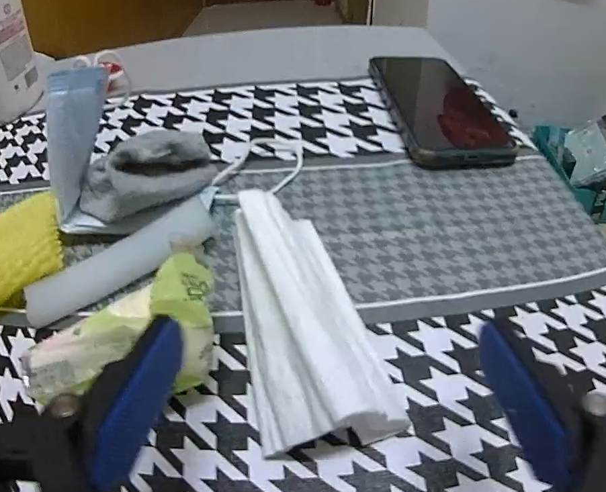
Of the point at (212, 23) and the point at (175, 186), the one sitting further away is the point at (212, 23).
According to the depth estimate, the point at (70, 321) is 17.9 cm from the camera.
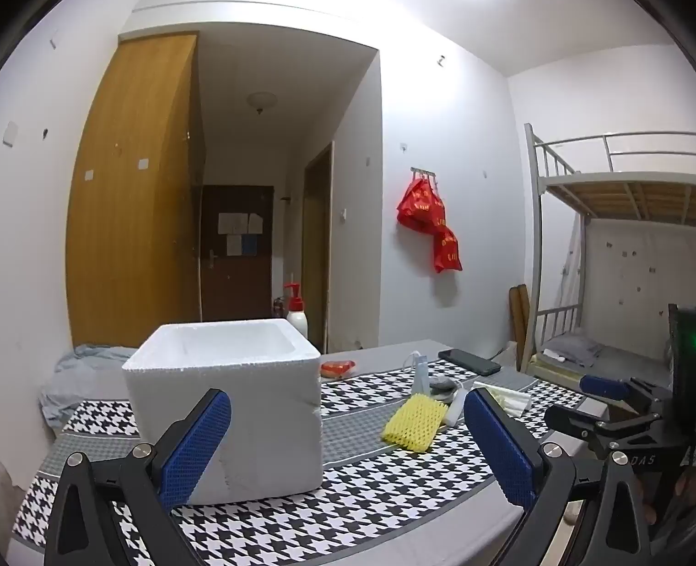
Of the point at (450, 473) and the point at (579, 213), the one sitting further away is the point at (579, 213).
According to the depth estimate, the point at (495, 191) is 204.3 cm from the camera.
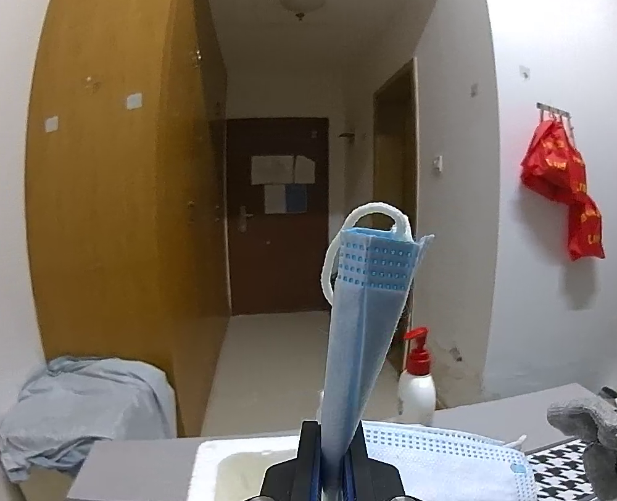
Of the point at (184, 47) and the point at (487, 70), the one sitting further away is the point at (184, 47).
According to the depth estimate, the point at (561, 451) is 41.7 cm from the camera.
